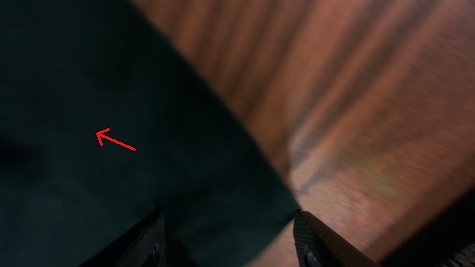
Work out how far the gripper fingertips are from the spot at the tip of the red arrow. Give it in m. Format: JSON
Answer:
{"answer_m": 0.059}
